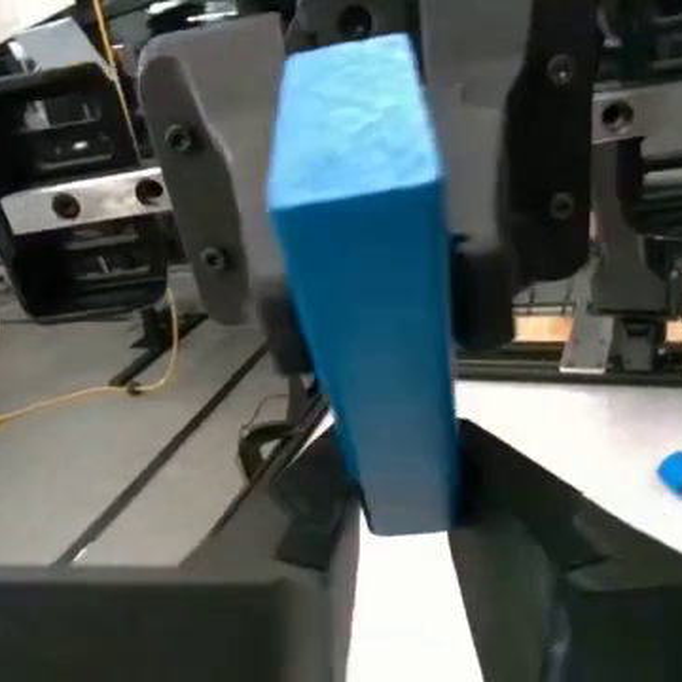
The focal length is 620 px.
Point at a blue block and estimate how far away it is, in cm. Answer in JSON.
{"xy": [357, 169], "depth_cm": 5.0}
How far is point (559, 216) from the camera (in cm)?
11.8
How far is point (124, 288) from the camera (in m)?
0.154
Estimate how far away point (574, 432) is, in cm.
65.3
